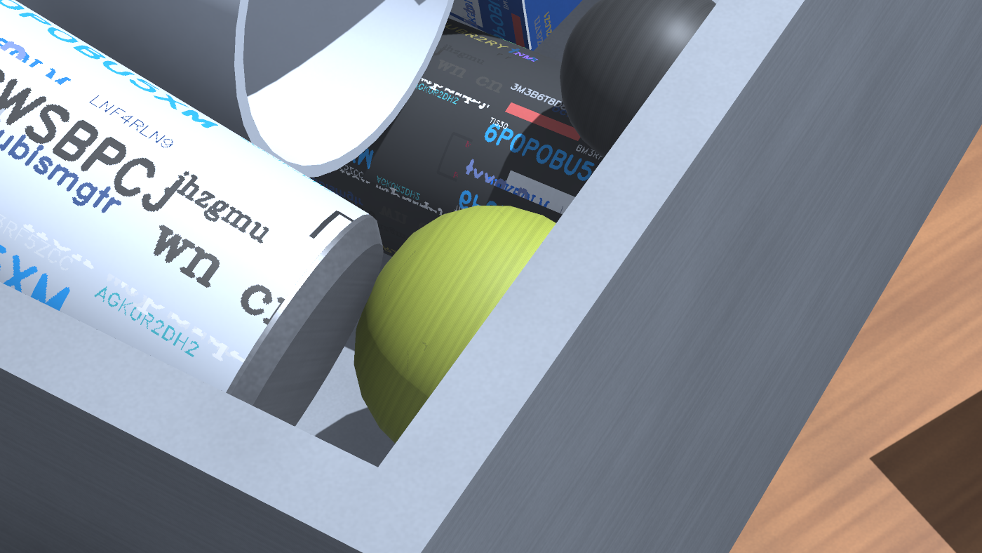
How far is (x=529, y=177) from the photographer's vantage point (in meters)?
0.46

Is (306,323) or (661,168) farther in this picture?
(306,323)

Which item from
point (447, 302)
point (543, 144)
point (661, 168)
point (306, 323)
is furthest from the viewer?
point (543, 144)

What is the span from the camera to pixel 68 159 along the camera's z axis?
0.38 meters

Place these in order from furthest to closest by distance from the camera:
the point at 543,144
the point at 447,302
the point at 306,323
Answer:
the point at 543,144, the point at 447,302, the point at 306,323

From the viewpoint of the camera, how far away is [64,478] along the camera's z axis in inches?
12.58

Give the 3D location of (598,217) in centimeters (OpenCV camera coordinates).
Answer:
(1.7, -0.9, 31.2)

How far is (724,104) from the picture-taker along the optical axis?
1.068 ft

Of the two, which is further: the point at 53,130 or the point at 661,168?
the point at 53,130

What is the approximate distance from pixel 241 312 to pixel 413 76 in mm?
118

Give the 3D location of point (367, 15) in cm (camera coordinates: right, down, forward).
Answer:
(-3.0, -6.4, 48.2)

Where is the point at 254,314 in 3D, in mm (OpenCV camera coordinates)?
(-45, 7, 376)

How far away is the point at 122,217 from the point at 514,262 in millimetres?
86

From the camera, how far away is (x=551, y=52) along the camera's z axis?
568 millimetres

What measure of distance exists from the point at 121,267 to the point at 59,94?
4.0 centimetres

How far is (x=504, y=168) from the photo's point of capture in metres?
0.47

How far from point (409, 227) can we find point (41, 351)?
18.9cm

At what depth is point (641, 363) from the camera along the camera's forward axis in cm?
33.7

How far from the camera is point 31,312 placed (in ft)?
1.00

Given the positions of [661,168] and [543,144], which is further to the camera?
[543,144]

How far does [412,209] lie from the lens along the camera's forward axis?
47.9cm

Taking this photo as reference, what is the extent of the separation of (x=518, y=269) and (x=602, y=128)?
3.9 cm

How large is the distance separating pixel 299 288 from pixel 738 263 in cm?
8.4
